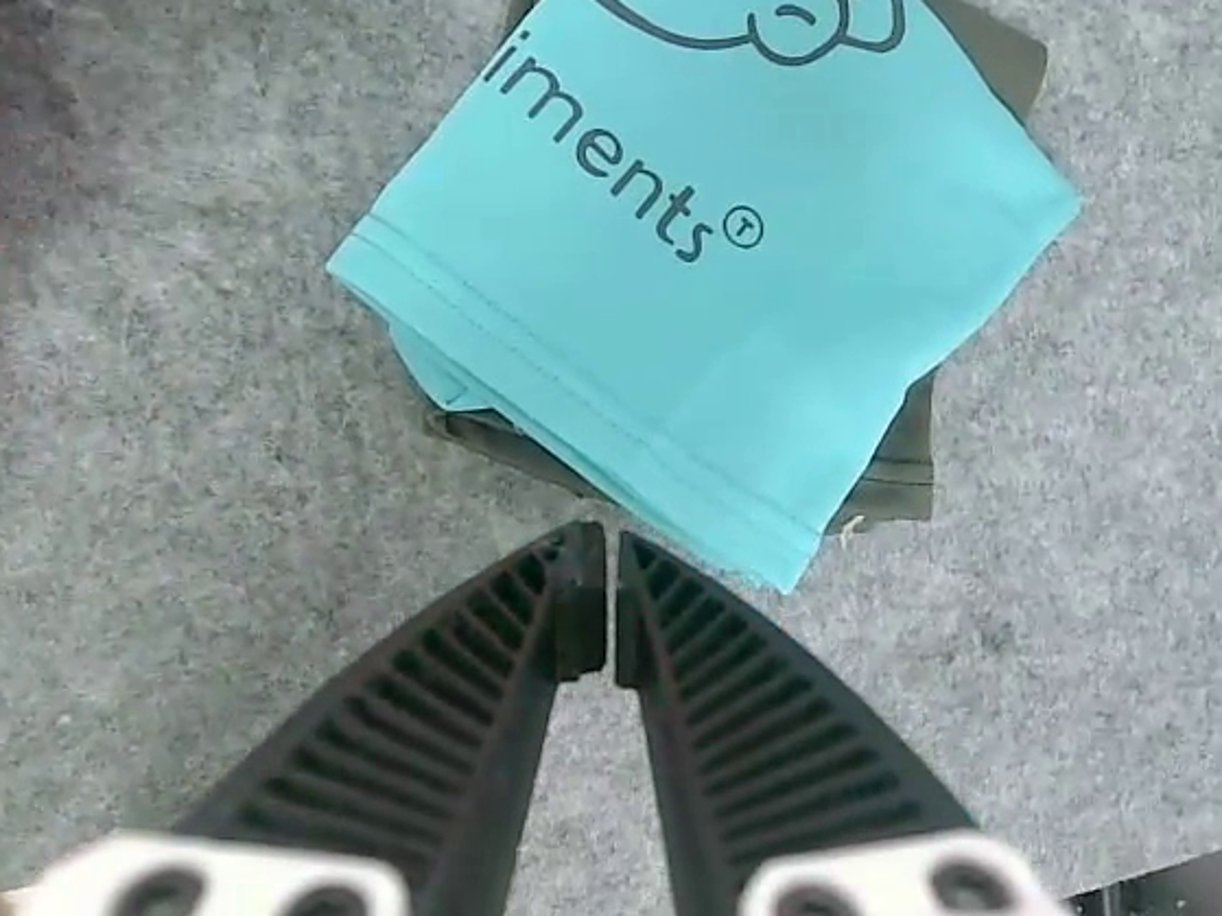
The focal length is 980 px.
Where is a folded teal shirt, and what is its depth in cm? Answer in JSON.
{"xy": [722, 197], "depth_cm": 26.7}
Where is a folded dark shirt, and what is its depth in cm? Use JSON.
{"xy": [973, 53], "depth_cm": 29.7}
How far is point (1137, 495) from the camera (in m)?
0.35
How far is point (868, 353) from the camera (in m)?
0.26
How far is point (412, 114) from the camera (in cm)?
27.8
